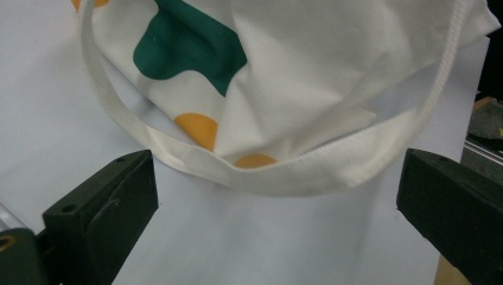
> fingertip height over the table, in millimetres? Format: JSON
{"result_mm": 99}
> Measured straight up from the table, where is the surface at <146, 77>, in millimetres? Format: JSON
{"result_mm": 20}
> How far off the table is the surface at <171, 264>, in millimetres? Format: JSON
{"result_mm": 0}
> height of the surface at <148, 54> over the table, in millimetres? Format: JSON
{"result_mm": 34}
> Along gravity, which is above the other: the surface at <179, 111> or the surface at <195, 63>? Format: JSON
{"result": "surface at <195, 63>"}
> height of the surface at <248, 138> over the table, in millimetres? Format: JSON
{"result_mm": 52}
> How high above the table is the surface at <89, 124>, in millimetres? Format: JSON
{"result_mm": 0}
